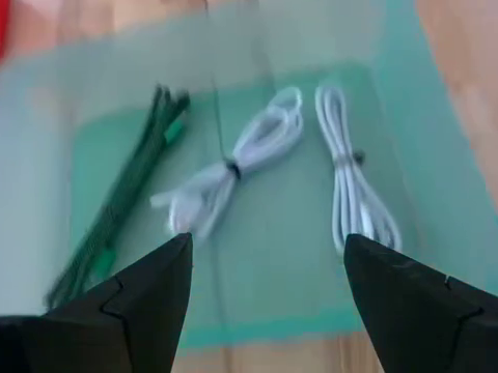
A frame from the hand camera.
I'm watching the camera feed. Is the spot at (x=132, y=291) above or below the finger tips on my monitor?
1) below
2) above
1) below

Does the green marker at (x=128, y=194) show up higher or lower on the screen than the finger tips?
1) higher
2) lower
1) higher

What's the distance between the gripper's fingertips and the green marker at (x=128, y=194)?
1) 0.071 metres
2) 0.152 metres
2) 0.152 metres

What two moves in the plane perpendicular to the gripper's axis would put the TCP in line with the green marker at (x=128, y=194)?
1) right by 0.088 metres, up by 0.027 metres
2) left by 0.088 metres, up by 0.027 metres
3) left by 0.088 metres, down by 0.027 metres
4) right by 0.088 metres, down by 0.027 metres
3) left by 0.088 metres, down by 0.027 metres

